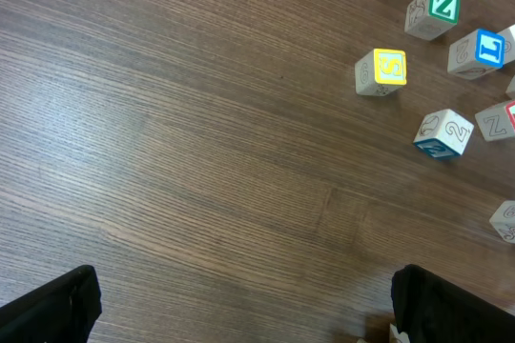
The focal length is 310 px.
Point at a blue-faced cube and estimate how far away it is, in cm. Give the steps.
Pixel: (444, 132)
Edges: (433, 156), (454, 112)
Size in pixels = √((454 - 433)² + (156 - 112)²) = 49 px
Actual size ≈ 4.1 cm
Distance from the camera = focal length × actual size / size in pixels = 310 × 4.1 / 49 = 25.9 cm
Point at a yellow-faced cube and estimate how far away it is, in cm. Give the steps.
Pixel: (381, 74)
Edges: (355, 72), (405, 72)
Size in pixels = 405 - 355 = 50 px
Actual size ≈ 4.1 cm
Distance from the camera = focal length × actual size / size in pixels = 310 × 4.1 / 50 = 25.4 cm
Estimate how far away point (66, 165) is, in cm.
23.0
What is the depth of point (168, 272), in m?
0.237
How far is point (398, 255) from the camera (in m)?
0.275
